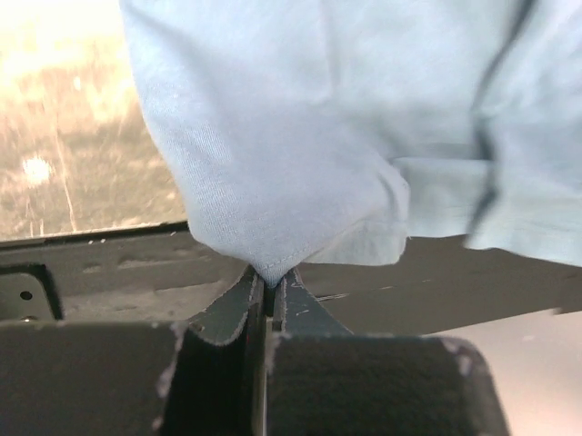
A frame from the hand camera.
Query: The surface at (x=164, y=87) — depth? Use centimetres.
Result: approx. 16.2 cm
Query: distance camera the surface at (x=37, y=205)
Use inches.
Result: approx. 7.7 in
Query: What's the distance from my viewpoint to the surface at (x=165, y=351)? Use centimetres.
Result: approx. 3.2 cm
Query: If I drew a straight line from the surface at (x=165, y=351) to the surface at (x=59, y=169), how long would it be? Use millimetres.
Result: approx. 200 mm
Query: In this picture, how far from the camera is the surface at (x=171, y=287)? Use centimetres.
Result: approx. 22.9 cm
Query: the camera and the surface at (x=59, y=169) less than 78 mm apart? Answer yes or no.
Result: no
